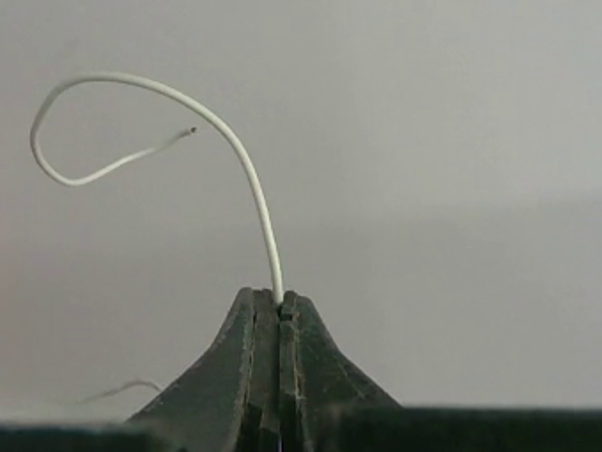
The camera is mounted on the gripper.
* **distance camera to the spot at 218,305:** 57 centimetres.
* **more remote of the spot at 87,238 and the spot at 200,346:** The spot at 200,346.
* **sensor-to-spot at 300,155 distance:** 48 centimetres.
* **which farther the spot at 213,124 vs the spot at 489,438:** The spot at 213,124.
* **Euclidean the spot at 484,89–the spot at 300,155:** 13 centimetres.
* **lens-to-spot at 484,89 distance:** 47 centimetres.
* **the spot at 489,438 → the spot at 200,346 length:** 58 centimetres.
